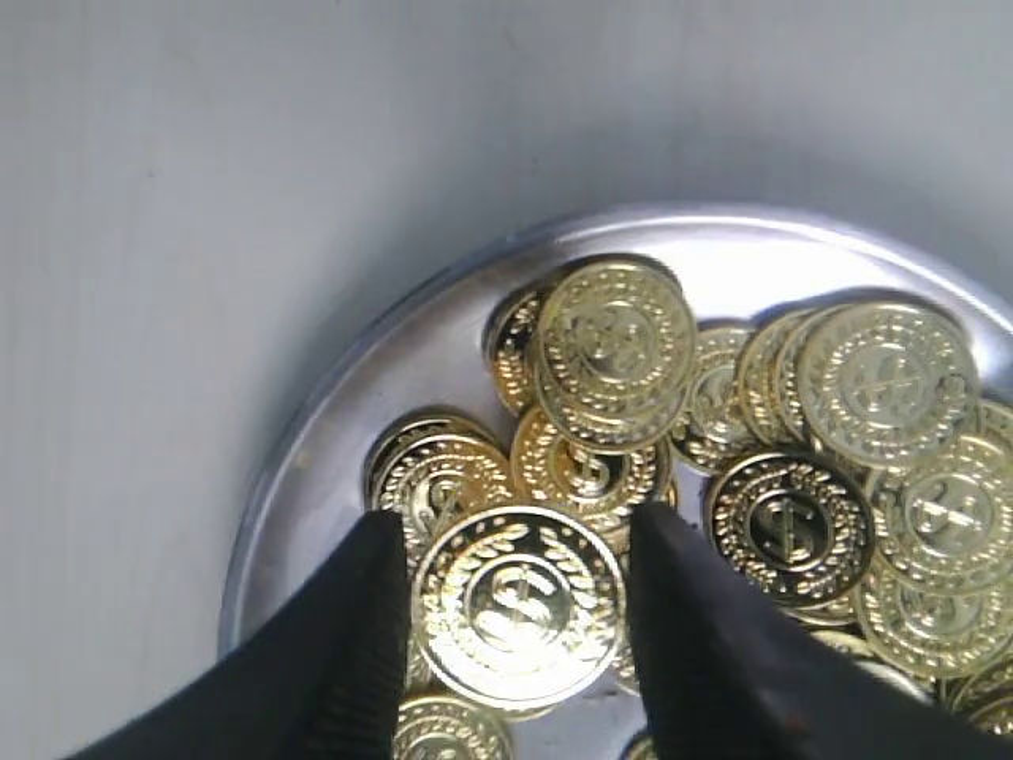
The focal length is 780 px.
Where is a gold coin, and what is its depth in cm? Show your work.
Location: (518, 594)
Opposite edges: (519, 507), (519, 710)
Size in the image = 710 - 507 = 203 px
Physical size ≈ 3.3 cm
Distance = focal length * physical size / size in the image = 780 * 3.3 / 203 = 12.7 cm
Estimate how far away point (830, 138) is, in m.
0.175
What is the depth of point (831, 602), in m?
0.167
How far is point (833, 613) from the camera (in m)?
0.169
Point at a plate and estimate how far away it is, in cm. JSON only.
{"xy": [744, 262], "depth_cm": 16.7}
